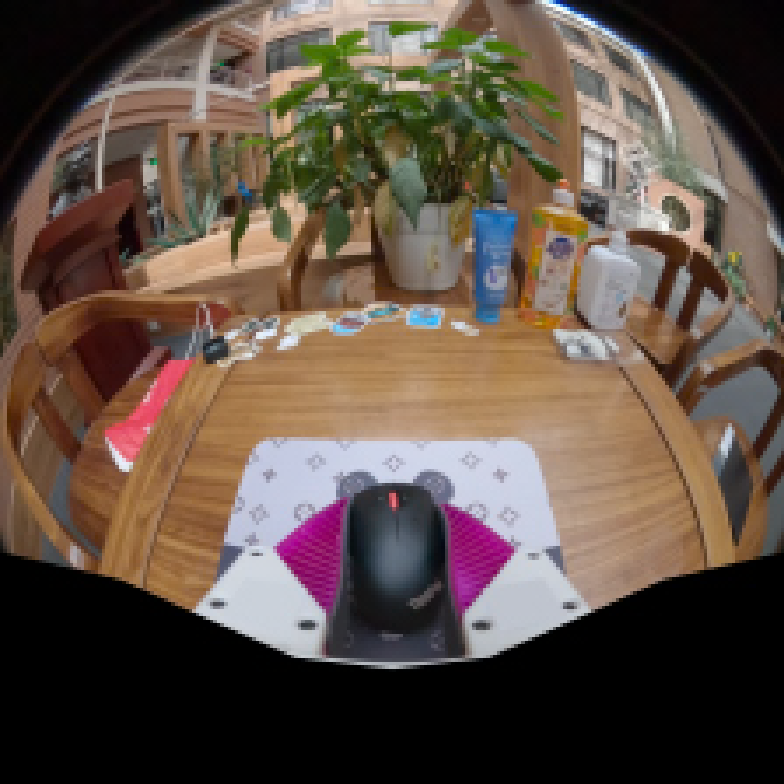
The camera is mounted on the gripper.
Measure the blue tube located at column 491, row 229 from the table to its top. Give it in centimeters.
15.1 cm

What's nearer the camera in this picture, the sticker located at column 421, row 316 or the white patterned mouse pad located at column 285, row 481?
the white patterned mouse pad

